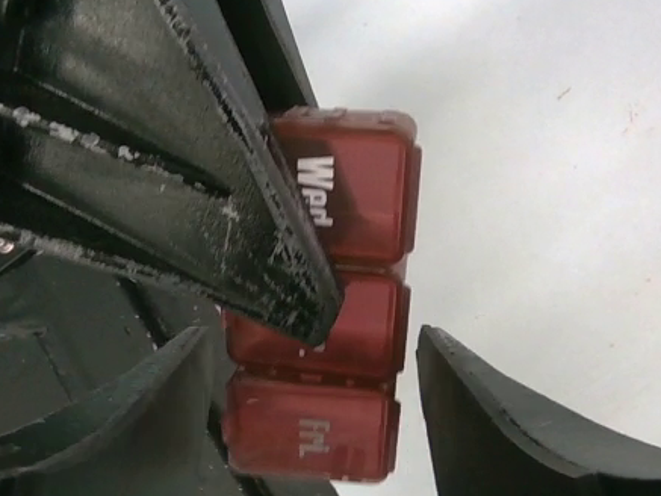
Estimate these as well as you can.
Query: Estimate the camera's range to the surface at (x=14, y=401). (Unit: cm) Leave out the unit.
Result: 35
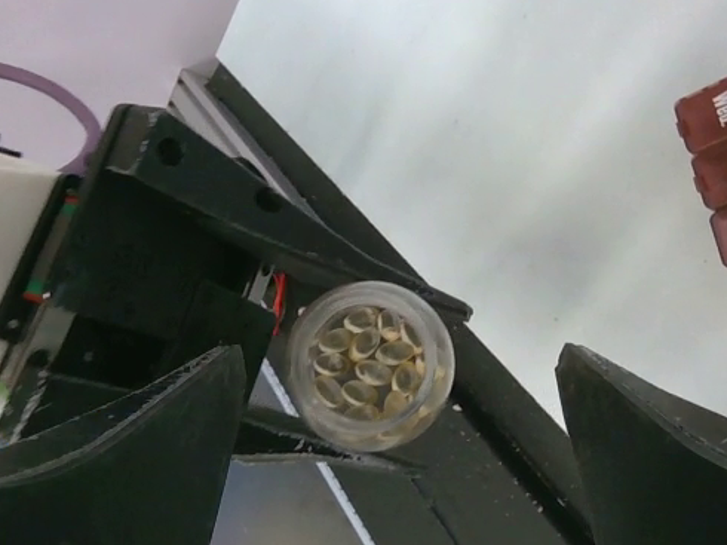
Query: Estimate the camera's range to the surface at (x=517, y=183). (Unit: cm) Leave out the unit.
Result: 36
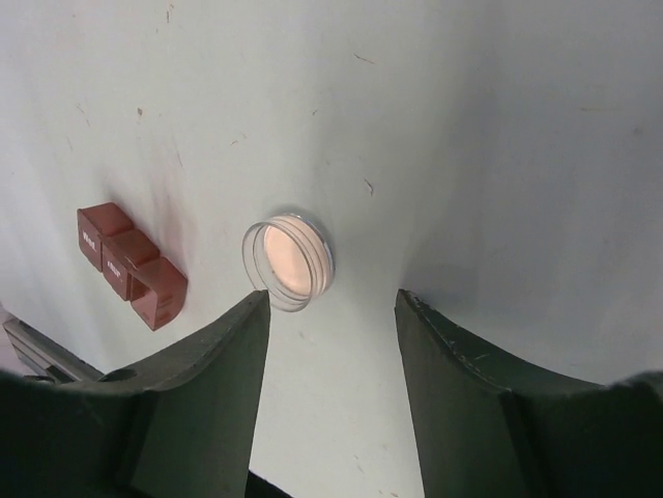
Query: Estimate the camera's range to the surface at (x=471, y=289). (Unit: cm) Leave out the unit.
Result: 13
